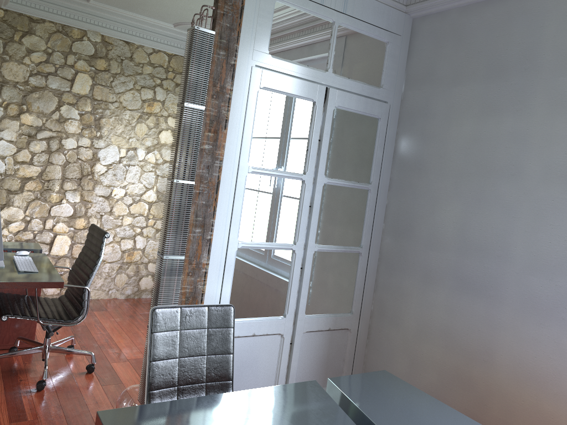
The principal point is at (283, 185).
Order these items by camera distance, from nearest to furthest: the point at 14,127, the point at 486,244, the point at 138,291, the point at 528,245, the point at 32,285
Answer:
the point at 528,245, the point at 486,244, the point at 32,285, the point at 14,127, the point at 138,291

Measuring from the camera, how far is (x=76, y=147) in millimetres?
5040

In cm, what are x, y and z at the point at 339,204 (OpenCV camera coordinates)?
(36, 13, 317)

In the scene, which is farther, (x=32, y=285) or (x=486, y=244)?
(x=32, y=285)

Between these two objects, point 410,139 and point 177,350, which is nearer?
point 177,350

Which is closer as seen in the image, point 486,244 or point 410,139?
point 486,244

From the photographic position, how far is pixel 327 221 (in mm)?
3131

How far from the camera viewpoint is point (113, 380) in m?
3.45

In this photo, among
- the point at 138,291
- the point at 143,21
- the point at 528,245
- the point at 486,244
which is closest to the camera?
the point at 528,245

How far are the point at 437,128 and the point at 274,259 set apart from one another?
4.30 feet

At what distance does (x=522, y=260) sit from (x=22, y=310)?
3.08m

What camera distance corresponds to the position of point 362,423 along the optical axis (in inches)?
79.8

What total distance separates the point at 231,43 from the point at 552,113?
170cm

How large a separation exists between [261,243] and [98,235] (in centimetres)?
136

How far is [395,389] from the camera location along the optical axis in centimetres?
231

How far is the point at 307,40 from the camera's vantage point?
4308 mm

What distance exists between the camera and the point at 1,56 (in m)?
4.60

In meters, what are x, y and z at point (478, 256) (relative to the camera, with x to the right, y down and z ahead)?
(1.10, 0.40, 2.76)

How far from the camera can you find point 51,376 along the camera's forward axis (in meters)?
3.37

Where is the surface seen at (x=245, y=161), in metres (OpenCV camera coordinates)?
(-0.21, -0.13, 2.75)

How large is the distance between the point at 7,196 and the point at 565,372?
4732 millimetres

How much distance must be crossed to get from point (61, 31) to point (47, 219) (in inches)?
73.8

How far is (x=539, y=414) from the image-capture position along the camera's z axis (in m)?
2.39
